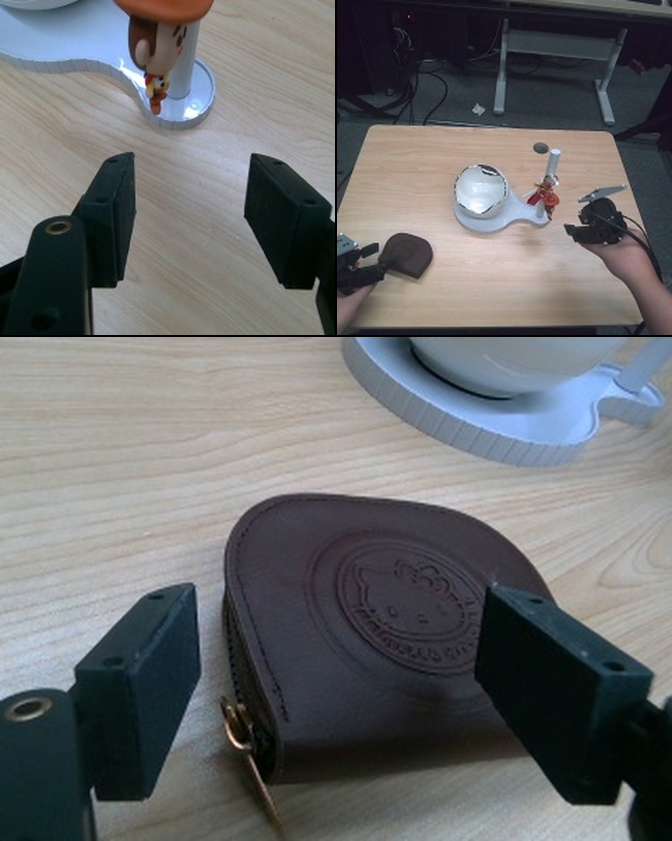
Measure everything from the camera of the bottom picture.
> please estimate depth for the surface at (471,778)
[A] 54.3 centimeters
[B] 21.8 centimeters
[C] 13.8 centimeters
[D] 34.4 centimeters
[C] 13.8 centimeters
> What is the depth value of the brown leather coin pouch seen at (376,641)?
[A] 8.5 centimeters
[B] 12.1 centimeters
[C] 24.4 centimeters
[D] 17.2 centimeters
[B] 12.1 centimeters
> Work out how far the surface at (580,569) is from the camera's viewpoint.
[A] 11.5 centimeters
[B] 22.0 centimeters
[B] 22.0 centimeters
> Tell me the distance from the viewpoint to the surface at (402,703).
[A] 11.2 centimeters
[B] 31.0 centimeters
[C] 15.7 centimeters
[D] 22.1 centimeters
[A] 11.2 centimeters
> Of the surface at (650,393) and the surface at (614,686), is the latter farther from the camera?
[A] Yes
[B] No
[B] No
